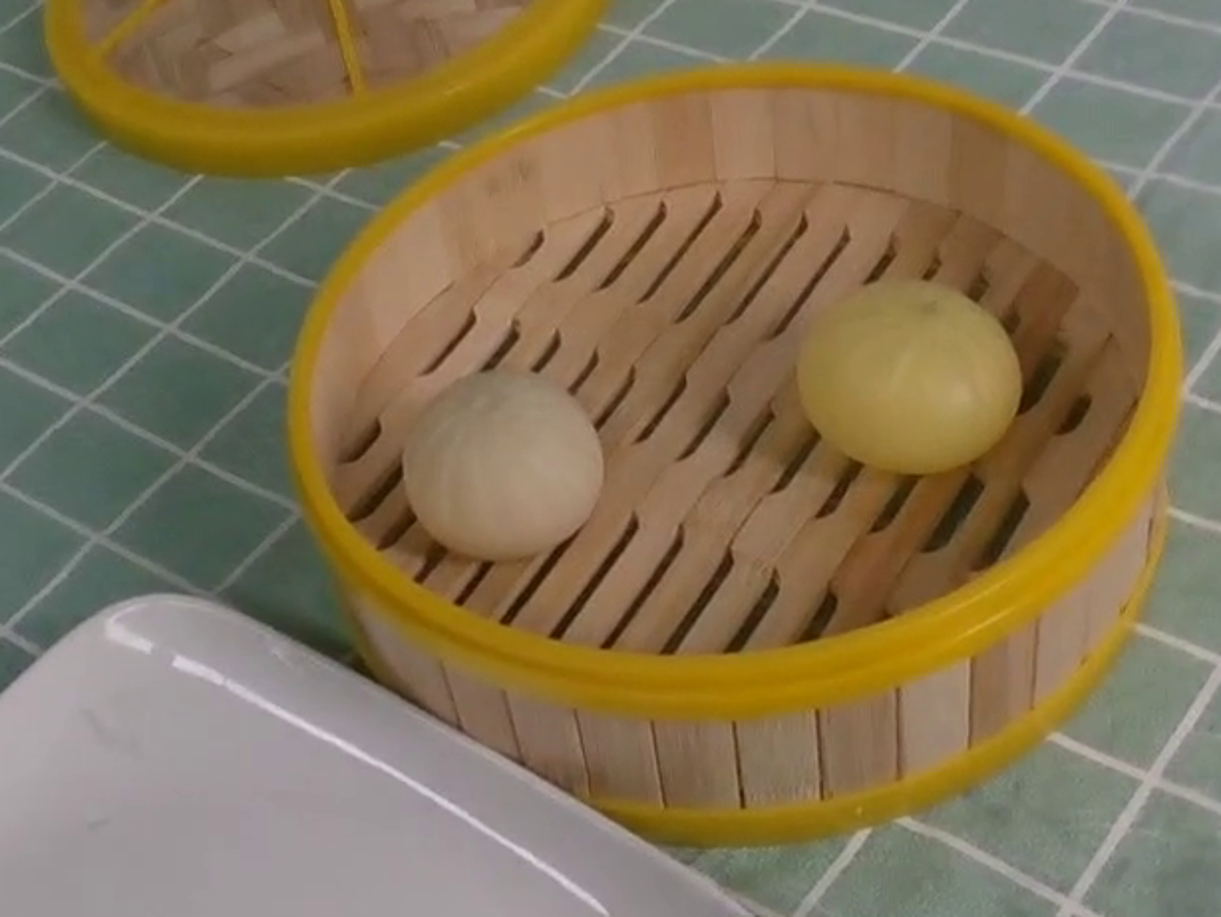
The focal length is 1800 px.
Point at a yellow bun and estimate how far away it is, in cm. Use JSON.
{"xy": [903, 368], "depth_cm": 44.1}
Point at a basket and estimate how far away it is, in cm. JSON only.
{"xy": [762, 727], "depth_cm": 40.1}
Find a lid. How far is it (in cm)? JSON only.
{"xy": [313, 4], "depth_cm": 66.4}
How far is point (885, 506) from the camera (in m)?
0.464
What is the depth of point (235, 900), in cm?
44.8
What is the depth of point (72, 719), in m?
0.484
